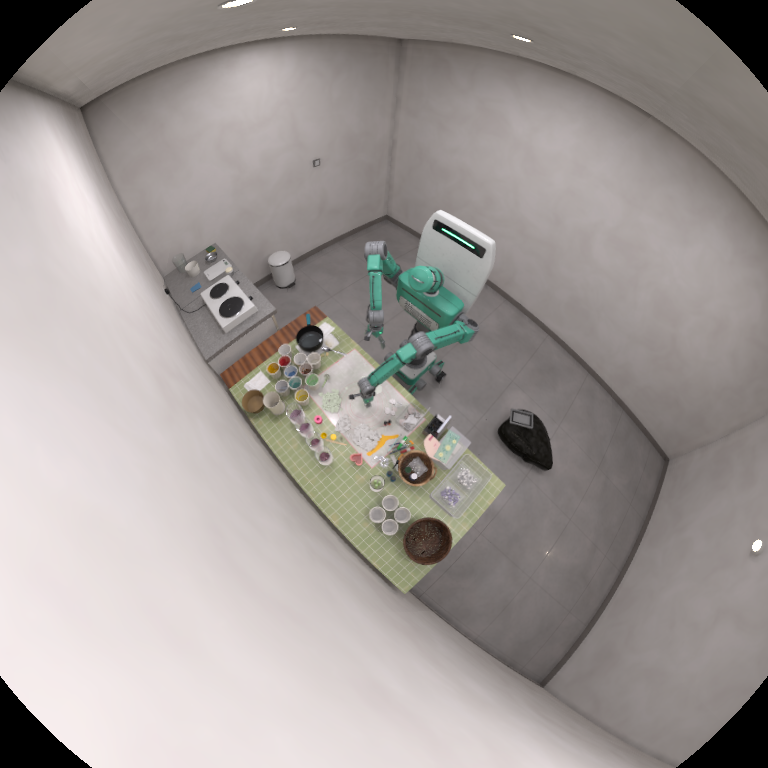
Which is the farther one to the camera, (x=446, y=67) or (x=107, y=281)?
(x=446, y=67)

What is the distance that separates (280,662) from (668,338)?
10.623 feet

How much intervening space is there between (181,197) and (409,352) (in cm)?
227.0

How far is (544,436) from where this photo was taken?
2259mm

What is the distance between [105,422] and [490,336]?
308.5cm

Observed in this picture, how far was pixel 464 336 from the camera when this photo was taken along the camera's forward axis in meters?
1.471

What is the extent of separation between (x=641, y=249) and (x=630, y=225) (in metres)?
0.222

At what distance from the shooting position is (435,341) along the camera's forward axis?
134.9 cm

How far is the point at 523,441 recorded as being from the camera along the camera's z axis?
222.4cm

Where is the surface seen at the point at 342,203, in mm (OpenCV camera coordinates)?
(-496, -2158, 2994)

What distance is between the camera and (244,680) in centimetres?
13.0

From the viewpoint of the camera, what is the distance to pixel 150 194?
138.8cm

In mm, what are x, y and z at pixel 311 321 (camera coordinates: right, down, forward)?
(-497, -429, 1922)

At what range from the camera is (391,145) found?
2.699 meters

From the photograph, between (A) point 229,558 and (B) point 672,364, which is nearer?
(A) point 229,558

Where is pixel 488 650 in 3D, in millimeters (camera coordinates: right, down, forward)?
(859, 2191, 1564)

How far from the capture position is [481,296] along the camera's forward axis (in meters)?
3.151

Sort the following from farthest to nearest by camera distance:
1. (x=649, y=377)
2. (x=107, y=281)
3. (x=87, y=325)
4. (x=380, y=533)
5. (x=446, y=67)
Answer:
(x=649, y=377), (x=446, y=67), (x=380, y=533), (x=107, y=281), (x=87, y=325)

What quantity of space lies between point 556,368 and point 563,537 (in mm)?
1750

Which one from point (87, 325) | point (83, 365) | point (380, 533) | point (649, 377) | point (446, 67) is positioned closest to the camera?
point (83, 365)

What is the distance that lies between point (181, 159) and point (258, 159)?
719 mm

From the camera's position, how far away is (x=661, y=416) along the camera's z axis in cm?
217.8

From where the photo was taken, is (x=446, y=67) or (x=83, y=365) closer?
(x=83, y=365)
